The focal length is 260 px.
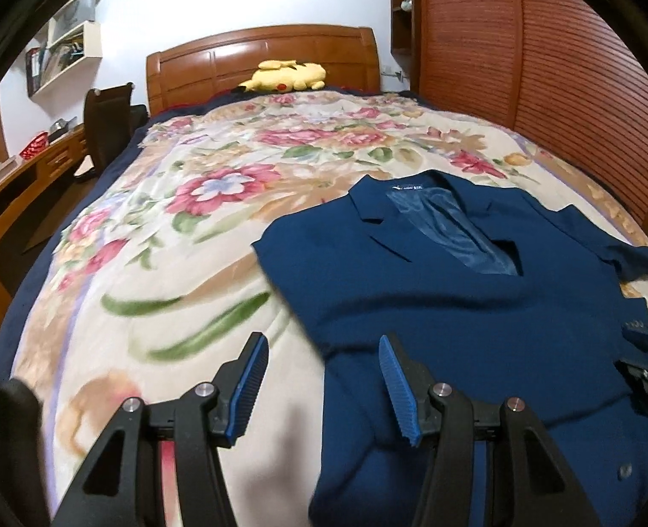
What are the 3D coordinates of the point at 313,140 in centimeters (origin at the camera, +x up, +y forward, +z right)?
(31.6, 62.1, -2.7)

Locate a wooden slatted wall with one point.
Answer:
(562, 82)

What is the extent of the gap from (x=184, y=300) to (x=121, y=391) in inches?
4.38

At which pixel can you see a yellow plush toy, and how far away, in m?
(287, 76), 1.099 m

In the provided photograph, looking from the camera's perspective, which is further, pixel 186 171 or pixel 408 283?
pixel 186 171

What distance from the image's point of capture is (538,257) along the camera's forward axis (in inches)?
9.62

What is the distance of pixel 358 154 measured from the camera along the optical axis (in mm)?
512

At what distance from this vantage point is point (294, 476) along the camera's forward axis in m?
0.12

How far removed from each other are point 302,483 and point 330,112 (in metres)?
1.13

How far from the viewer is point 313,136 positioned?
2.134ft

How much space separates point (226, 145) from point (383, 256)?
58.8cm

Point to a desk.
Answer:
[34,167]

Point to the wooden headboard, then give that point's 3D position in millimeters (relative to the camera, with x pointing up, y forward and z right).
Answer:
(260,52), at (1238, 1130, -374)

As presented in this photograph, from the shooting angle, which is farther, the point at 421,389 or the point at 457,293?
the point at 457,293

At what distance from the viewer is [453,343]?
0.17 metres

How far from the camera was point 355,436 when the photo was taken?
11.8cm

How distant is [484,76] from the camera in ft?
2.49

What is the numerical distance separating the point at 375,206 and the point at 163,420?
0.30 m

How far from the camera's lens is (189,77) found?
3.539 feet

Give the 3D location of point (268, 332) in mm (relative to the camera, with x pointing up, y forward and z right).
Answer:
(-56, 206, -45)

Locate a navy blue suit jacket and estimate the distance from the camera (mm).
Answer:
(455,303), 193 mm

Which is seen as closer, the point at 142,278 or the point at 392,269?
the point at 392,269

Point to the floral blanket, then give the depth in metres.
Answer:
(179, 252), 0.286 metres
